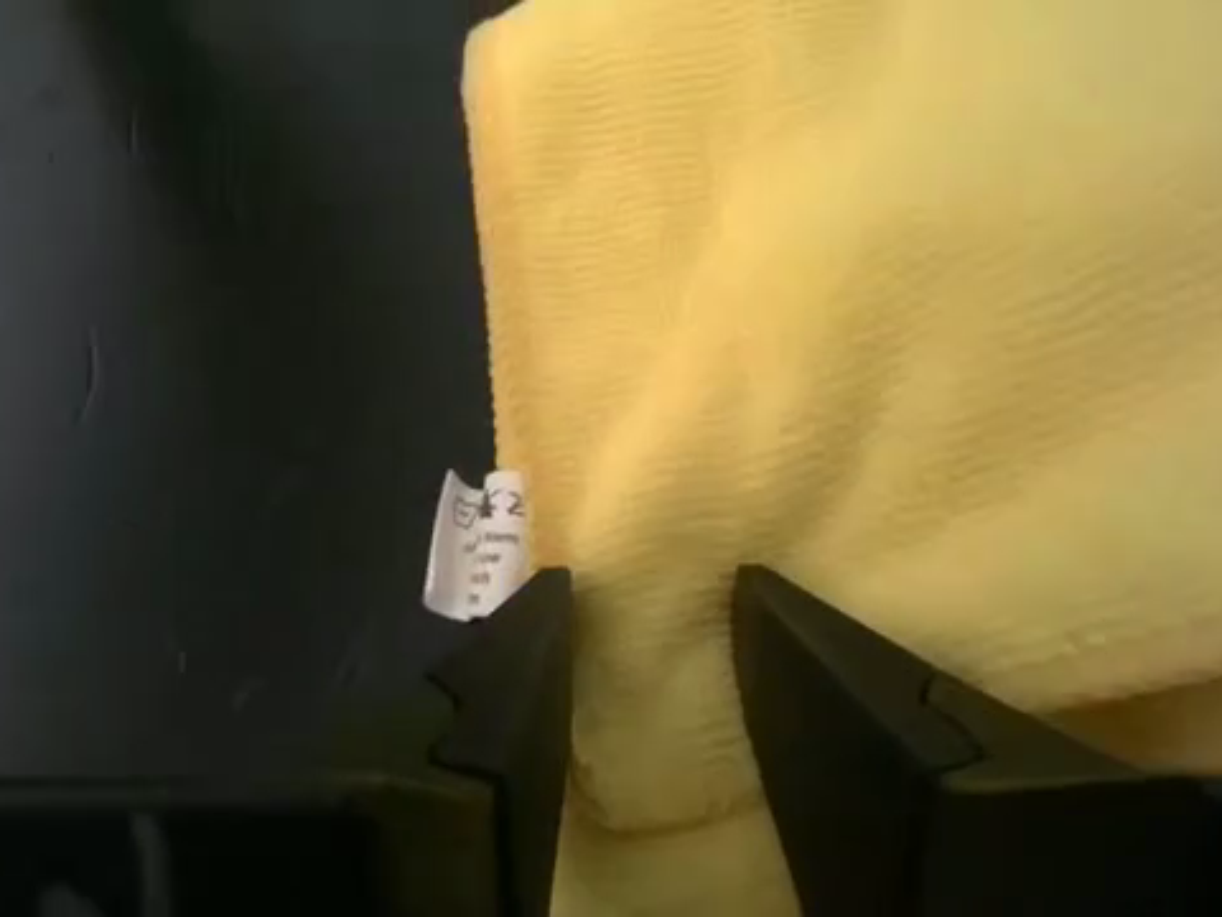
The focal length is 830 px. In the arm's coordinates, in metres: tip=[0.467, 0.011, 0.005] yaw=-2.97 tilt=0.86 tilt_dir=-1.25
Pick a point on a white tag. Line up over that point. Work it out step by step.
White tag: at (477, 548)
Going straight down, the gripper lands at: (658, 609)
Offset right in the image ≈ -0.026 m
Offset up in the image ≈ 0.011 m
Image right, in the arm's axes = (cos(yaw), sin(yaw)) = (cos(-2.97), sin(-2.97)) = (-0.985, -0.171)
Image up, in the arm's axes = (-sin(yaw), cos(yaw)) = (0.171, -0.985)
Move = offset right · image right + offset up · image up = -0.026 · (-0.985, -0.171) + 0.011 · (0.171, -0.985) = (0.027, -0.006) m
Goal = tip + move = (0.467, 0.011) + (0.027, -0.006) = (0.494, 0.005) m
Distance to move = √(0.027² + (-0.006)²) = 0.028 m
Already lined up (within 0.02 m)? 0.028 ≥ 0.02, so no
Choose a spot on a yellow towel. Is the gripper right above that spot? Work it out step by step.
Yellow towel: at (940, 253)
Going straight down, the gripper lands at: (658, 609)
Offset right in the image ≈ 0.045 m
Offset up in the image ≈ 0.048 m
Image right, in the arm's axes = (cos(yaw), sin(yaw)) = (cos(-2.97), sin(-2.97)) = (-0.985, -0.171)
Image up, in the arm's axes = (-sin(yaw), cos(yaw)) = (0.171, -0.985)
Move = offset right · image right + offset up · image up = 0.045 · (-0.985, -0.171) + 0.048 · (0.171, -0.985) = (-0.036, -0.055) m
Goal = tip + move = (0.467, 0.011) + (-0.036, -0.055) = (0.431, -0.044) m
Distance to move = √((-0.036)² + (-0.055)²) = 0.066 m
Lined up (within 0.02 m)? 0.066 ≥ 0.02, so no
